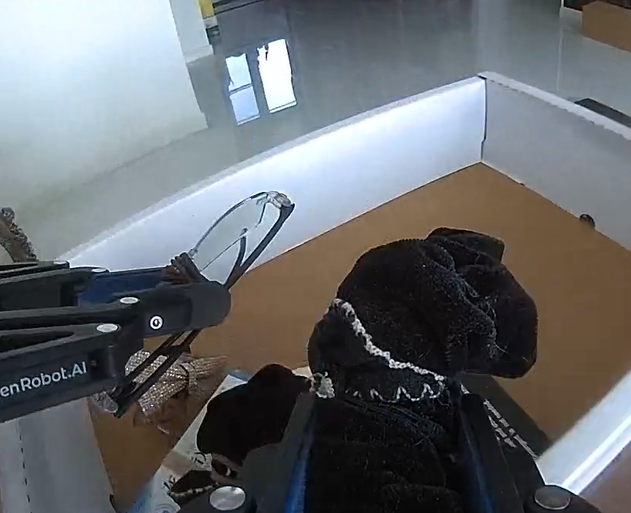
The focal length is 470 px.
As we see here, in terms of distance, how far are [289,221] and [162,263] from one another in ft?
0.36

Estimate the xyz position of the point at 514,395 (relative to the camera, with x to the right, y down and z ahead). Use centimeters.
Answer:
(12.2, 8.6, 26.3)

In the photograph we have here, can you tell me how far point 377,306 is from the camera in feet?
0.36

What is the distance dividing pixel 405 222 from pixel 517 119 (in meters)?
0.15

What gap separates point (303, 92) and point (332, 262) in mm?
2005

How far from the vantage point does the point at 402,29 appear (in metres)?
2.85

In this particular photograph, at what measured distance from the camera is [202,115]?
206.8cm

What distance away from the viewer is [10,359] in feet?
0.37

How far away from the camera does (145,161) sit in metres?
2.00

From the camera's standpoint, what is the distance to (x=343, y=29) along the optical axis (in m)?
3.06

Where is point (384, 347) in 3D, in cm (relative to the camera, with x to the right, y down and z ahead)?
(1.6, 2.1, 10.4)

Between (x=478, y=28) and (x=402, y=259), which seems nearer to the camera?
(x=402, y=259)

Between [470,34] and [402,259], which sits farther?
[470,34]

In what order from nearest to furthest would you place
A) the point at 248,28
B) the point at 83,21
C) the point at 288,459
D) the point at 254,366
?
the point at 288,459 < the point at 254,366 < the point at 83,21 < the point at 248,28

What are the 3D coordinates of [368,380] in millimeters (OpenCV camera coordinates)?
(12, 28, 103)

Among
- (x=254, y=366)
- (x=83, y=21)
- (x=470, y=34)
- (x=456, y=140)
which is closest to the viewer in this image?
(x=254, y=366)

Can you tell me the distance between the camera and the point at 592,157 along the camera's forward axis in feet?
1.12

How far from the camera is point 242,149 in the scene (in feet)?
6.10

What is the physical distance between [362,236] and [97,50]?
1683mm

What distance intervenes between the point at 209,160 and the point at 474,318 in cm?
187.0

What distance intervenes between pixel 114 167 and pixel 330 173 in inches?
71.01

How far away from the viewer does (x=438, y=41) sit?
2.54m

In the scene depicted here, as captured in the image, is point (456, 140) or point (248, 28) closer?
point (456, 140)
